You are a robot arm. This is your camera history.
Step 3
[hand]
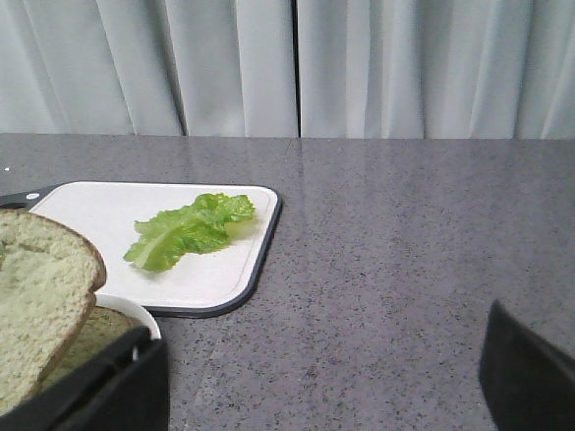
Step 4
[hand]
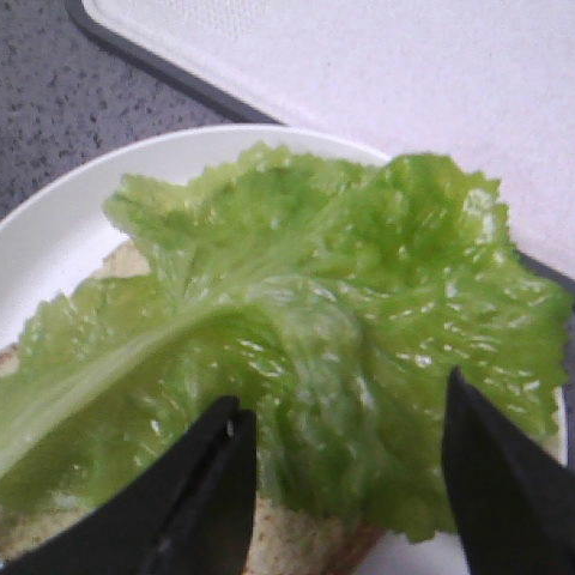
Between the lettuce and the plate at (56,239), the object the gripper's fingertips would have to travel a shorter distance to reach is the lettuce.
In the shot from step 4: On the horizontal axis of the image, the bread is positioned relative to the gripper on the left.
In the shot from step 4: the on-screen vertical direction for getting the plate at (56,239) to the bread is down
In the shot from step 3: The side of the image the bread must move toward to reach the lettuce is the right.
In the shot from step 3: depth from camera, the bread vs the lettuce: closer
